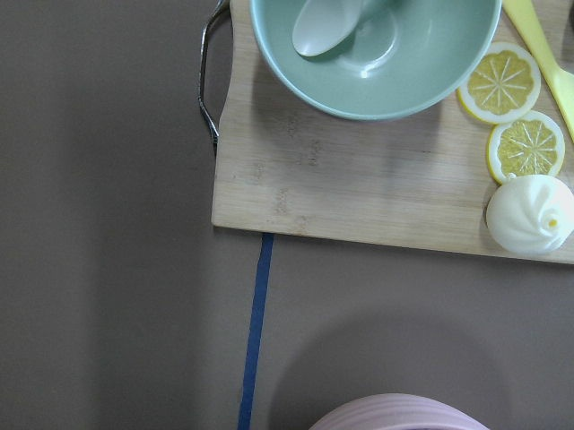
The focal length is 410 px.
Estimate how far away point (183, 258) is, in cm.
32.6
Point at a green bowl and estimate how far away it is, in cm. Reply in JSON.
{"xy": [411, 49], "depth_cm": 26.9}
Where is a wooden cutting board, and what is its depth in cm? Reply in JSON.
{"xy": [301, 170], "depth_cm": 30.8}
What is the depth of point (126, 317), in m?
0.33
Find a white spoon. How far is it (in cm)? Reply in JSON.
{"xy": [326, 21], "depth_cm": 26.5}
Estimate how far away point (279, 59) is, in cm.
24.8
